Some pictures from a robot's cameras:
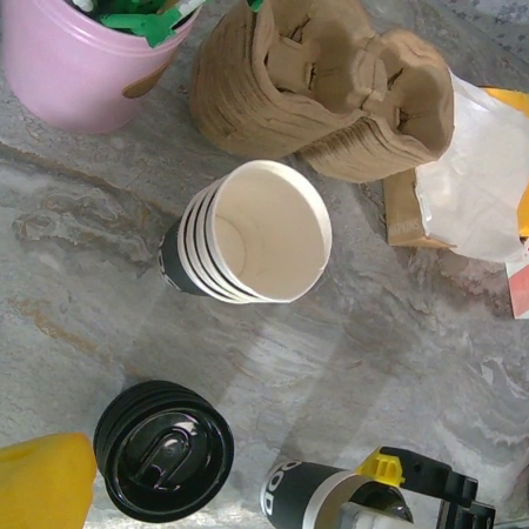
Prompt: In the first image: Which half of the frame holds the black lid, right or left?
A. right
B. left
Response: B. left

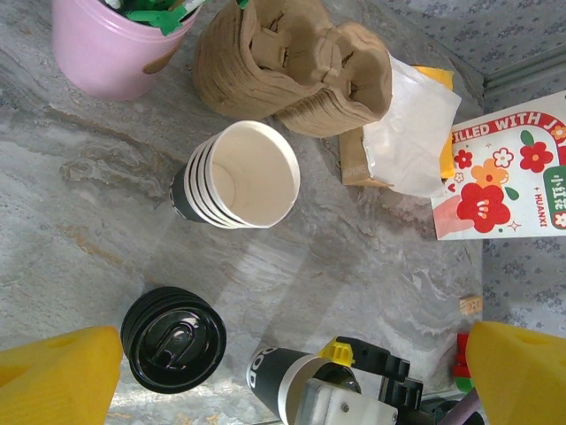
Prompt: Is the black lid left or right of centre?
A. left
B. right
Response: A. left

